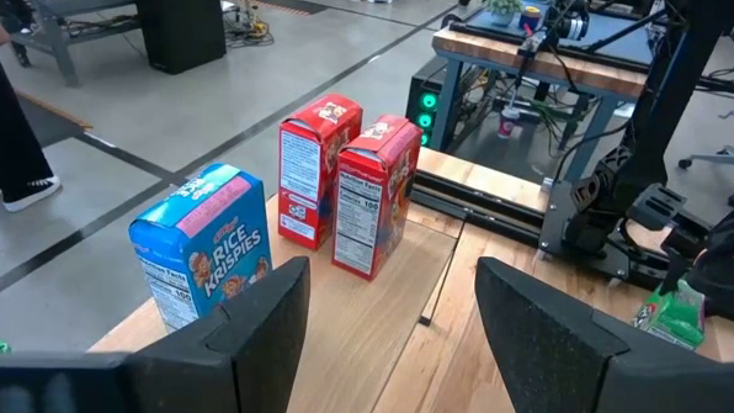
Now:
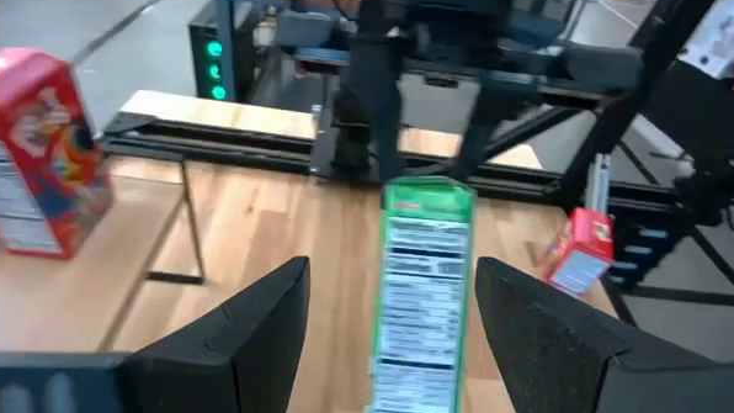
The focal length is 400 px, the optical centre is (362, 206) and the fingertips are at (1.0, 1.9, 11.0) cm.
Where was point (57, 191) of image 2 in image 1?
[387, 227]
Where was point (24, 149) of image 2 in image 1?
[387, 193]
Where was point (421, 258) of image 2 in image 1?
out of view
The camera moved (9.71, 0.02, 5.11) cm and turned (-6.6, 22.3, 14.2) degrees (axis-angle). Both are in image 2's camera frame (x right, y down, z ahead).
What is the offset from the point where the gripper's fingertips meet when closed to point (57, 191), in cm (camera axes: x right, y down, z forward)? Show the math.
Same point in image 1: (387, 227)
Lens distortion: small
With the camera's turn undone = (387, 227) rotated by (6.6, -22.3, -14.2) degrees = (227, 194)
Parallax in x = 227 - 57 = 170 px
Pixels from centre = 227 - 362 = -135 px
Depth = (focal length × move right - pixels from centre × move ahead) / parallax = (400 × 9.71 - (-135) × 5.11) / 170 = (3884 - (-689.85)) / 170 = 4573.85 / 170 = 26.9 cm
Right of the camera ≈ -20.8 cm
Down from the camera ≈ -1.0 cm
From the fingertips = (right, down, depth) - fingertips = (-20.8, -1.0, 26.9) - (1.0, 1.9, 11.0) = (-21.8, -2.9, 15.9) cm
Between the fingers? no
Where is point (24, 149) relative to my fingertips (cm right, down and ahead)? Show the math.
Same point in image 1: (387, 193)
Lens distortion: small
With the camera's turn undone = (387, 193) rotated by (6.6, -22.3, -14.2) degrees = (217, 159)
Parallax in x = 217 - 24 = 193 px
Pixels from centre = 217 - 362 = -145 px
Depth = (focal length × move right - pixels from centre × move ahead) / parallax = (400 × 9.71 - (-145) × 5.11) / 193 = (3884 - (-740.95)) / 193 = 4624.95 / 193 = 24.0 cm
Right of the camera ≈ -20.6 cm
Down from the camera ≈ -3.5 cm
From the fingertips = (right, down, depth) - fingertips = (-20.6, -3.5, 24.0) - (1.0, 1.9, 11.0) = (-21.6, -5.4, 13.0) cm
Between the fingers? no
